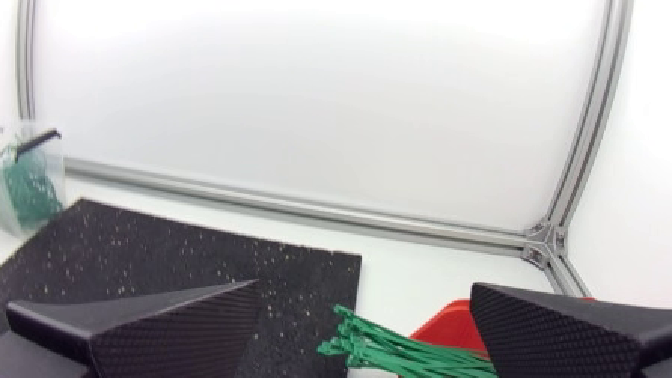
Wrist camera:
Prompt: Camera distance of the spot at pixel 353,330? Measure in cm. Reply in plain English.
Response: The spot at pixel 353,330 appears at a camera distance of 30.7 centimetres.

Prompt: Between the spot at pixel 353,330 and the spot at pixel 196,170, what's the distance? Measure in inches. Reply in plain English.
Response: The spot at pixel 353,330 and the spot at pixel 196,170 are 20.0 inches apart.

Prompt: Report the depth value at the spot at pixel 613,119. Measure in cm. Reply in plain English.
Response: Seen from the camera, the spot at pixel 613,119 lies at a depth of 42.8 centimetres.

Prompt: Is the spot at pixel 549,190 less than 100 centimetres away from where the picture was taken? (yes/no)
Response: yes

